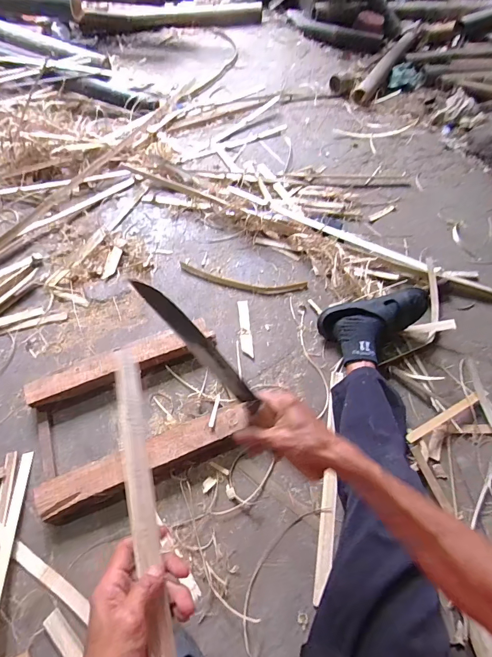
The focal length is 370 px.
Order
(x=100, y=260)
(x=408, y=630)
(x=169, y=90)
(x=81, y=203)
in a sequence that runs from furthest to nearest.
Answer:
(x=169, y=90)
(x=81, y=203)
(x=100, y=260)
(x=408, y=630)

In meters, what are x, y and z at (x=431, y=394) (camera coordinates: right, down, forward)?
(0.396, 0.140, 0.788)

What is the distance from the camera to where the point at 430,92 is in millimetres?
1768

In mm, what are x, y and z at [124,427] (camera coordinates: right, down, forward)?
(-128, 105, 389)

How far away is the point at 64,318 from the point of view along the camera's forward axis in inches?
35.42

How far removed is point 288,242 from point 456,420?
0.61 meters

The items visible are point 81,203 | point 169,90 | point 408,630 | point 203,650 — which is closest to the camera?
point 408,630

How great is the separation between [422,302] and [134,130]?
45.03 inches

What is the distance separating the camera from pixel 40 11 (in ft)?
6.25

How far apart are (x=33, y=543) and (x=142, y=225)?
82.7 cm

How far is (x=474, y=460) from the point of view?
0.72m

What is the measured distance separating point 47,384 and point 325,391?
0.57 m

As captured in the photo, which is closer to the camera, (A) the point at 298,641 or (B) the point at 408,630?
(B) the point at 408,630

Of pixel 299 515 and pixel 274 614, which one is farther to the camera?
pixel 299 515

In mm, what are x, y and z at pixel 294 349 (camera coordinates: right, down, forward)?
(111, 48, 848)

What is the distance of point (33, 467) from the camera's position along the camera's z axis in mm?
690

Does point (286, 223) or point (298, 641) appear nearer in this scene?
point (298, 641)

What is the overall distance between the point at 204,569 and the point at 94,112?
4.634 ft

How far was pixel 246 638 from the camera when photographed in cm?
55.0

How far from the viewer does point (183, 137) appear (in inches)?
54.78

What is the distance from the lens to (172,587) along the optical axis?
1.088 feet

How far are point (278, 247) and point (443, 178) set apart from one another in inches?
28.85

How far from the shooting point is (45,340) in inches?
33.97
